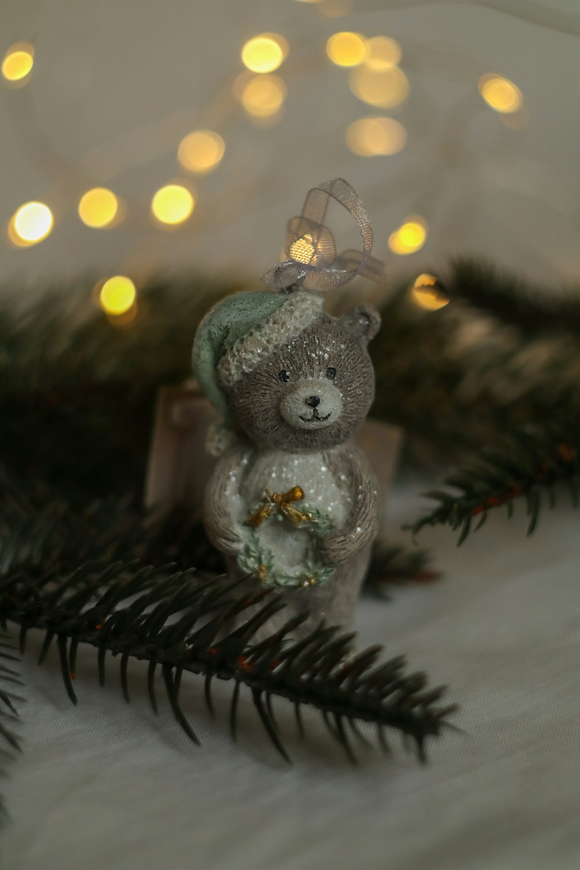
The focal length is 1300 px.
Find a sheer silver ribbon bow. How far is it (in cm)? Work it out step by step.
Pixel: (322, 245)
Opposite edges: (301, 286), (354, 189)
Size in the image = sqrt((354 - 301)^2 + (286 - 189)^2) = 111 px
True size: about 2.8 cm
Depth = focal length * true size / size in the image = 1300 * 2.8 / 111 = 32.8 cm
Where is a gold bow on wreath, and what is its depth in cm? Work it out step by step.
Pixel: (282, 507)
Opposite edges: (249, 517), (310, 513)
Size in the image = sqrt((310 - 249)^2 + (517 - 513)^2) = 61 px
True size: about 1.6 cm
Depth = focal length * true size / size in the image = 1300 * 1.6 / 61 = 34.1 cm
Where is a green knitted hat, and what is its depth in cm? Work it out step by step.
Pixel: (247, 336)
Opposite edges: (196, 377), (303, 292)
Size in the image = sqrt((303 - 196)^2 + (377 - 292)^2) = 137 px
True size: about 3.5 cm
Depth = focal length * true size / size in the image = 1300 * 3.5 / 137 = 33.2 cm
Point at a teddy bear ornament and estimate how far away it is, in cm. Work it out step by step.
Pixel: (294, 422)
Opposite edges: (297, 634), (315, 189)
Size in the image = sqrt((315 - 297)^2 + (634 - 189)^2) = 445 px
True size: about 11.4 cm
Depth = focal length * true size / size in the image = 1300 * 11.4 / 445 = 33.3 cm
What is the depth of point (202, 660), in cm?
28.8
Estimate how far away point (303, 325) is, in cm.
32.7
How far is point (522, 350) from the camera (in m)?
0.428
